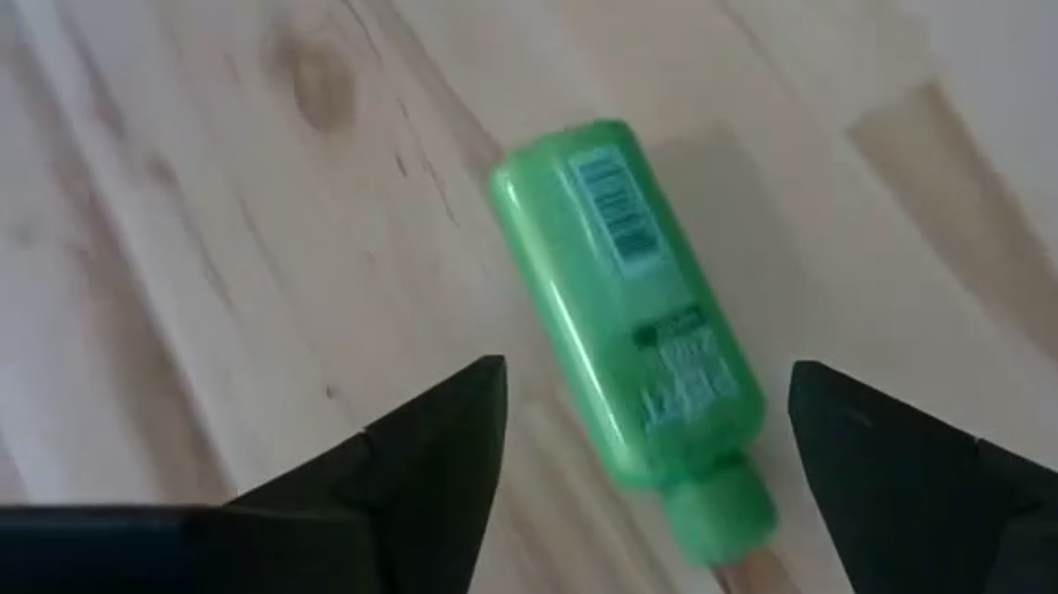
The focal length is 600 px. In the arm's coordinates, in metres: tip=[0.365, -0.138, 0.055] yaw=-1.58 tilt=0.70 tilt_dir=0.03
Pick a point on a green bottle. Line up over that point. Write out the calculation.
Green bottle: at (628, 307)
Going straight down, the gripper lands at: (651, 407)
Error right in the picture ≈ -0.004 m
Error up in the picture ≈ 0.020 m
Picture right, in the arm's axes = (cos(yaw), sin(yaw)) = (cos(-1.58), sin(-1.58)) = (-0.009, -1.000)
Picture up, in the arm's axes = (-sin(yaw), cos(yaw)) = (1.000, -0.009)
Move = error right × picture right + error up × picture up = -0.004 × (-0.009, -1.000) + 0.020 × (1.000, -0.009) = (0.020, 0.004) m
New position = tip + move = (0.365, -0.138) + (0.020, 0.004) = (0.385, -0.134) m
Length of the move = √(0.020² + 0.004²) = 0.02040 m
Lined up before moving (within 0.02 m)? 0.02040 ≥ 0.02, so no
